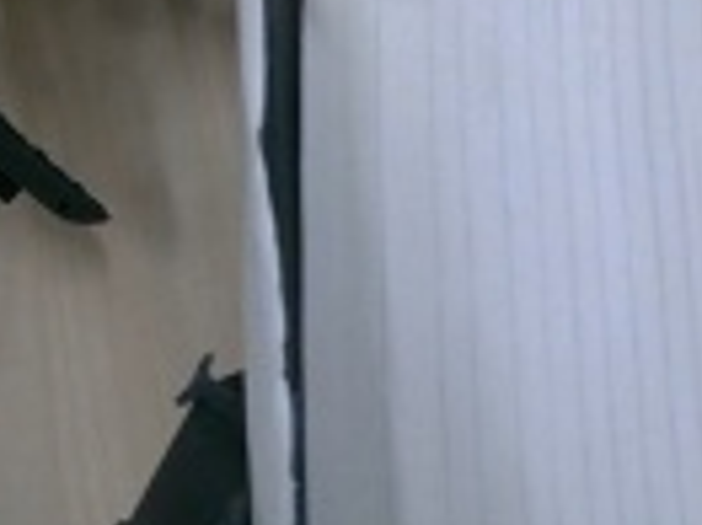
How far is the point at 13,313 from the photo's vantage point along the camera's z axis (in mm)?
298

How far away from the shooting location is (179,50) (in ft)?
1.044

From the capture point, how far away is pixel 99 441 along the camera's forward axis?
286 millimetres

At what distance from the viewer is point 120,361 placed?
292 mm

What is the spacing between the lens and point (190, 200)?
0.304 meters

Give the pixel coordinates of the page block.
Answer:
[576, 281]

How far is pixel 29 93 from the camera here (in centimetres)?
31.7

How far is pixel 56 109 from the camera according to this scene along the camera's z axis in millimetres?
315
